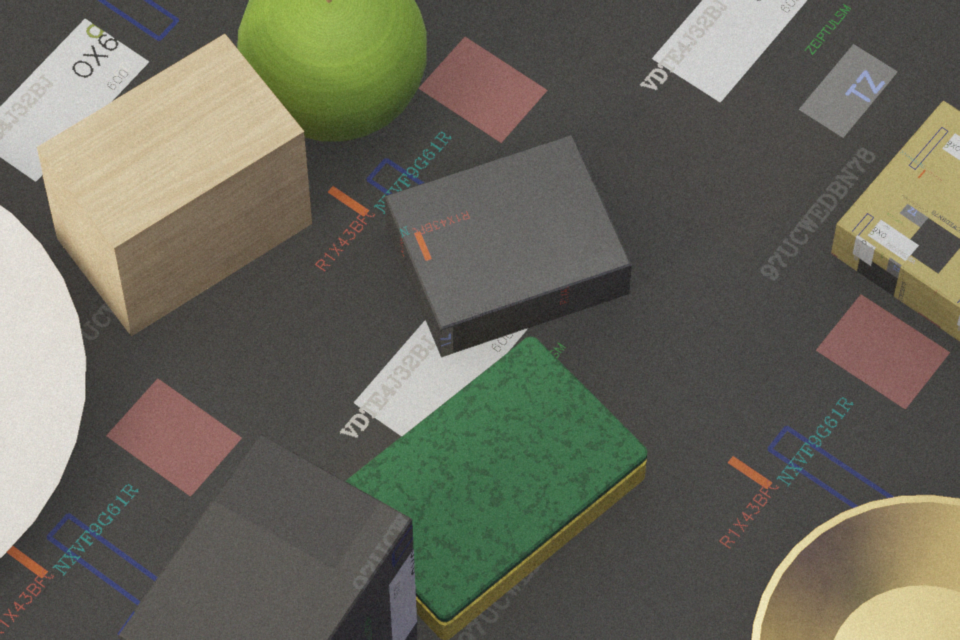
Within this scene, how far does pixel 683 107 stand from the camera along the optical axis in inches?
60.23

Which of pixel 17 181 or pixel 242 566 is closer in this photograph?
pixel 242 566

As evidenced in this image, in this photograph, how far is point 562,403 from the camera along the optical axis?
4.706 ft

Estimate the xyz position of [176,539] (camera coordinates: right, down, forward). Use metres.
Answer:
(-0.126, 0.091, 1.434)

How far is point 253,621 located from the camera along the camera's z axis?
1.238m

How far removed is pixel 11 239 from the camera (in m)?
1.478

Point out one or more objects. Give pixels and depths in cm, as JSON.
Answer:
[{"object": "box", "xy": [507, 245], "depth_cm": 146.6}]

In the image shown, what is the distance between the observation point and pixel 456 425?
4.691 ft

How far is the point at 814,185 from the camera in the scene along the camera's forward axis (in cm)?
151.2

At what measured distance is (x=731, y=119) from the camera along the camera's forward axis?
152.7 centimetres

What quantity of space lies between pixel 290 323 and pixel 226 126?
9.7cm

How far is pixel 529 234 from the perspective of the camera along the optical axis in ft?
4.818

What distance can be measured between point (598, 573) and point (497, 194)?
0.171 metres

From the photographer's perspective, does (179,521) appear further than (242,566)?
Yes

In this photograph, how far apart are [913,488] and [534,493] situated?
16.2cm

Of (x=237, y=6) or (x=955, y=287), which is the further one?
(x=237, y=6)

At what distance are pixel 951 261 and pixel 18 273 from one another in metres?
0.397

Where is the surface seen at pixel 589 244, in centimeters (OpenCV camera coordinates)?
(4.7, -3.2, 146.6)
